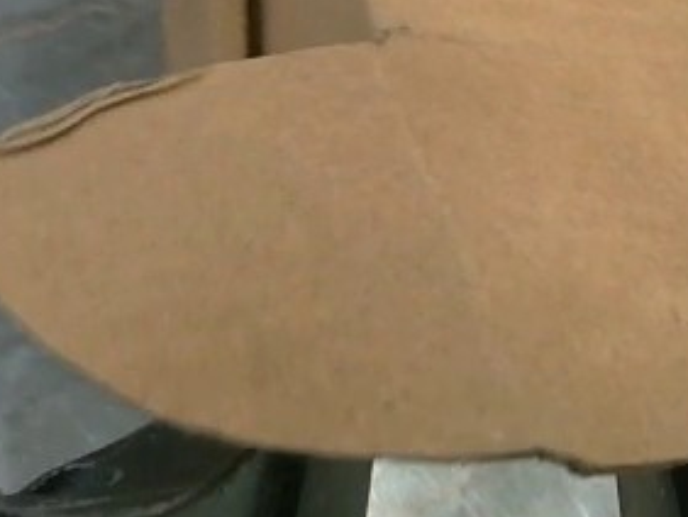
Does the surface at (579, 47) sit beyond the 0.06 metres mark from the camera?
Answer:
Yep
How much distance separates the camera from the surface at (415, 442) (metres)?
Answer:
0.072 metres
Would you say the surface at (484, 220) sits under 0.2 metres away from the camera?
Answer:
Yep
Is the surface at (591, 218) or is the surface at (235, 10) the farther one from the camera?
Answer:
The surface at (235, 10)
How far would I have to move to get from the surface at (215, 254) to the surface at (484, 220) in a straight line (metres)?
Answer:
0.024 metres
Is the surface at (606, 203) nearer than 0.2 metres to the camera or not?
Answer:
Yep
